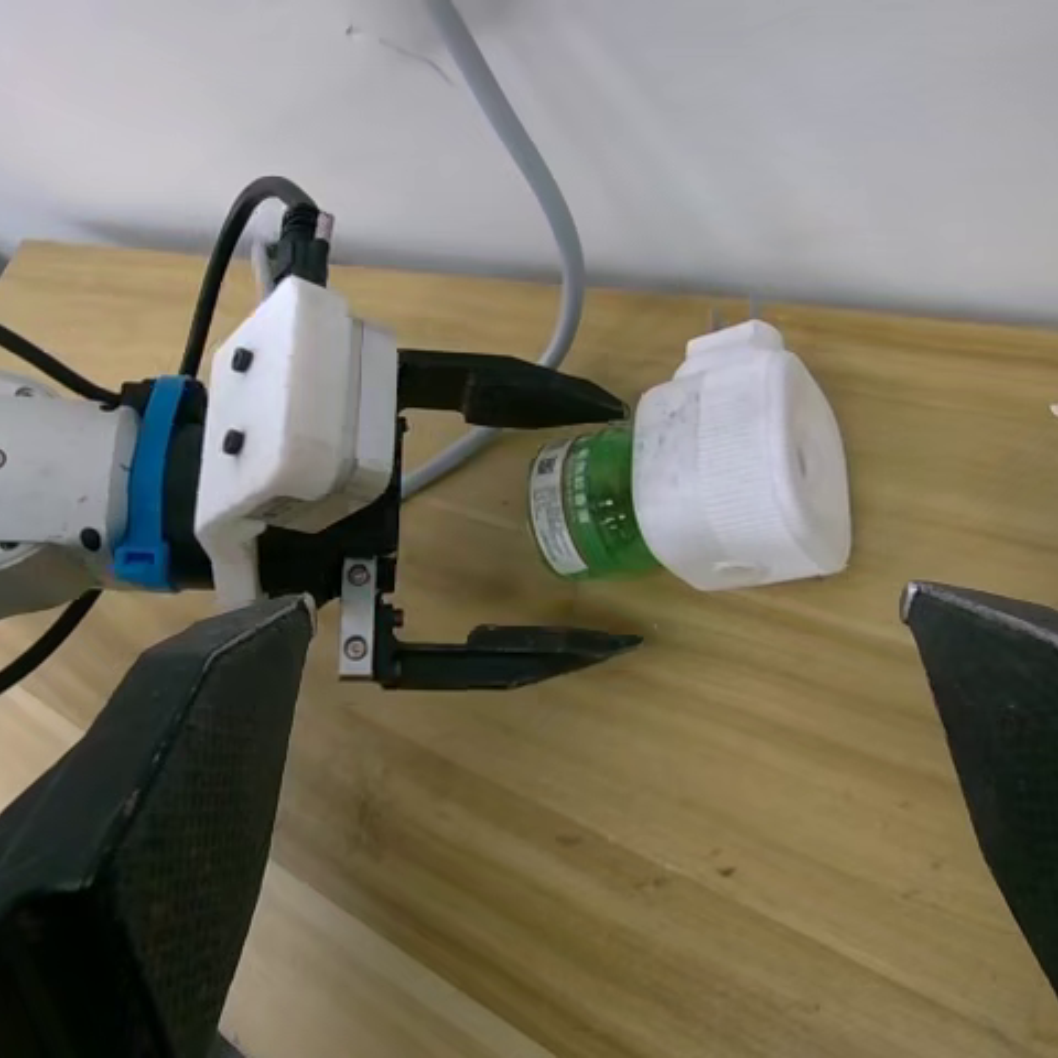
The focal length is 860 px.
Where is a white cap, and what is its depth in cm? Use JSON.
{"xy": [741, 461], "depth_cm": 22.3}
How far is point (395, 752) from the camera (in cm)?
29.0
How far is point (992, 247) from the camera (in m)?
0.255
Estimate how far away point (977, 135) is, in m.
0.221
